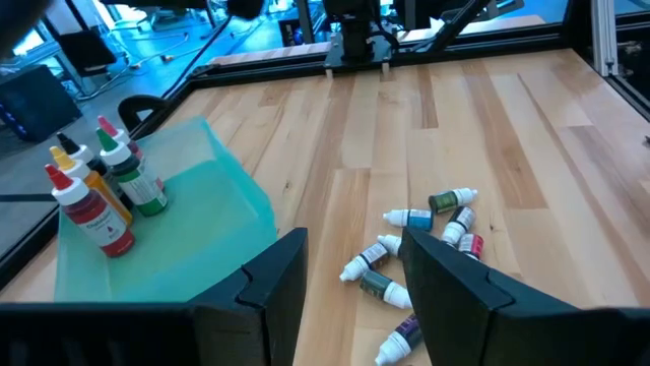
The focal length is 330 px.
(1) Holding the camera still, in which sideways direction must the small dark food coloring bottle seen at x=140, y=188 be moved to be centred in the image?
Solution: Right.
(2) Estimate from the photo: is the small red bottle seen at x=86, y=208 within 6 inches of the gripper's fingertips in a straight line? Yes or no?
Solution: No.
